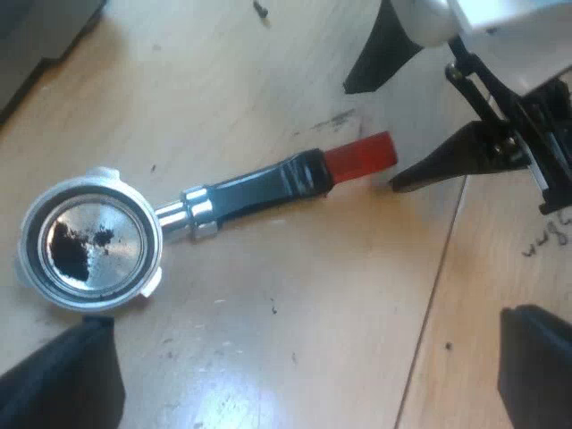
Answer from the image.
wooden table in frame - True.
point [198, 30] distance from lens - 350 mm.
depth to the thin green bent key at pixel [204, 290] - Not in this picture.
